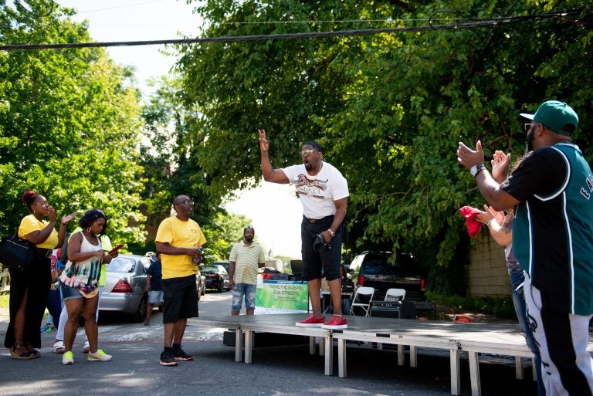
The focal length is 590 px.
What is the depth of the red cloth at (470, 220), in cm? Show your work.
Opposite edges: (463, 206), (475, 236)
Actual span ≈ 25.6 cm
Span in pixels = √((475 - 463)² + (236 - 206)²) = 32 px
Depth = focal length · actual span / span in pixels = 590 · 25.6 / 32 = 472.0 cm
